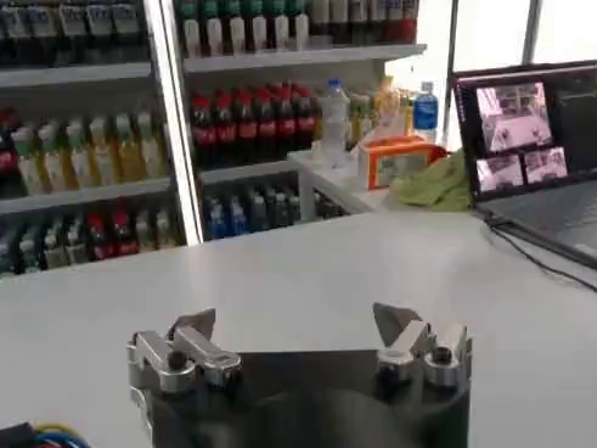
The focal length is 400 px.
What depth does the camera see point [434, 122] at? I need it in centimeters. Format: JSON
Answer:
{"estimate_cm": 101.6}
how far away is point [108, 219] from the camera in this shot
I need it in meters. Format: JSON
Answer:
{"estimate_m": 1.358}
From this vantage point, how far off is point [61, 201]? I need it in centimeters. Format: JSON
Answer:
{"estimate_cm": 122.1}
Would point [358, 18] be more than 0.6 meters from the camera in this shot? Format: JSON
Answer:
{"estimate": true}
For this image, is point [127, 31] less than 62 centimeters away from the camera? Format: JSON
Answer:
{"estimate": false}
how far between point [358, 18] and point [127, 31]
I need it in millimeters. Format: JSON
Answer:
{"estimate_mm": 761}
